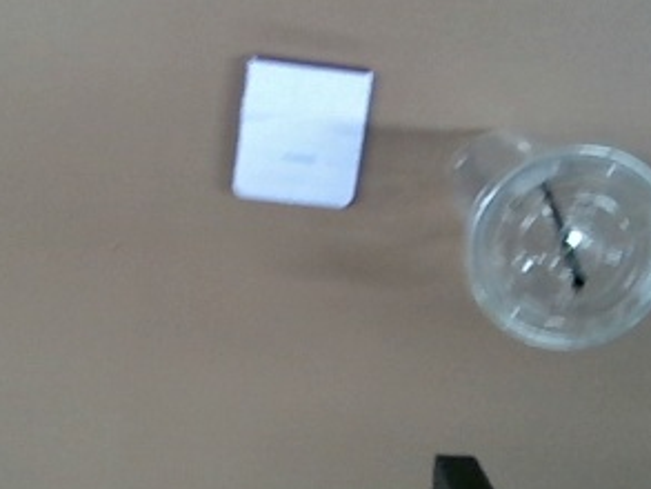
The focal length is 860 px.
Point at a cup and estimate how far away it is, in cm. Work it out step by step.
Location: (574, 225)
Opposite edges: (565, 145), (565, 350)
Size in the image = 350 - 145 = 205 px
Real size ≈ 9.9 cm
Distance from the camera = focal length × real size / size in the image = 860 × 9.9 / 205 = 41.5 cm
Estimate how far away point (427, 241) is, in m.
0.550
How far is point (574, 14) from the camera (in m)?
0.517
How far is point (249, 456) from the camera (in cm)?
58.5
